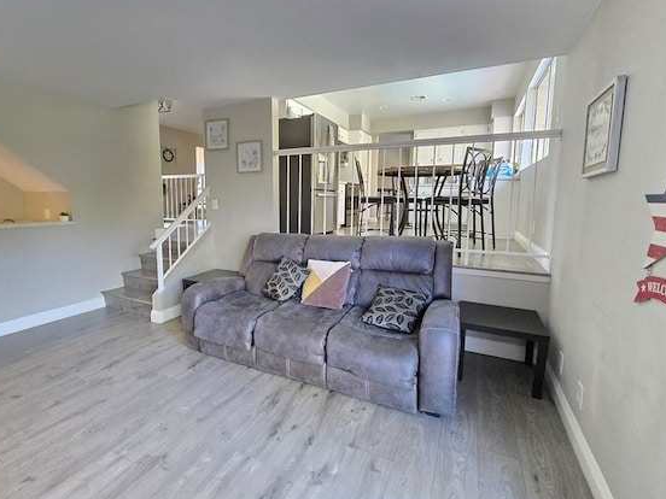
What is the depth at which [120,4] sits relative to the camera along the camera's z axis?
5.78 feet

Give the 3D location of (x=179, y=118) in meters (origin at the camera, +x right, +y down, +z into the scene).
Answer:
(-3.17, -2.68, 6.40)

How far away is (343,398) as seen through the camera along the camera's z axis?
7.39 feet

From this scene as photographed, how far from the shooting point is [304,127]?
13.7ft

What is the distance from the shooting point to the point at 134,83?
9.88 ft

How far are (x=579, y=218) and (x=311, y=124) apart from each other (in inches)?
121

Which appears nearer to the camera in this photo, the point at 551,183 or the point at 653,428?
the point at 653,428

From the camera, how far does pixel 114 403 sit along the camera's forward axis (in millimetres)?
2077

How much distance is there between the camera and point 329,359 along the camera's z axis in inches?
88.5

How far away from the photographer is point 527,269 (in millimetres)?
2779

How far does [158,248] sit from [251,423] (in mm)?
2156

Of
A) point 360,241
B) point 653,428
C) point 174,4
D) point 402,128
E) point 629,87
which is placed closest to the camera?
point 653,428

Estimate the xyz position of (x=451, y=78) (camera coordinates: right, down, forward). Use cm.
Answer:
(181, -265, 511)

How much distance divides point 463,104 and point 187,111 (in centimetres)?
543

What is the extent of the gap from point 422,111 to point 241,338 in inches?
262

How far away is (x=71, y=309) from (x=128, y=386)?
2053mm

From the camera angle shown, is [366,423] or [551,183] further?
[551,183]

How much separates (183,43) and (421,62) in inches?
73.3

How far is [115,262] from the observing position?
404 cm

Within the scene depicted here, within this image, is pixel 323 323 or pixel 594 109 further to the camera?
pixel 323 323

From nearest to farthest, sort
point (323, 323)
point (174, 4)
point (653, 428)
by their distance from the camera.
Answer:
1. point (653, 428)
2. point (174, 4)
3. point (323, 323)

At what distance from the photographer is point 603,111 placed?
5.56 feet

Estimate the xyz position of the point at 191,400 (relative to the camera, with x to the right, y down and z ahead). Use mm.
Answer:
(-956, 1009, 2148)
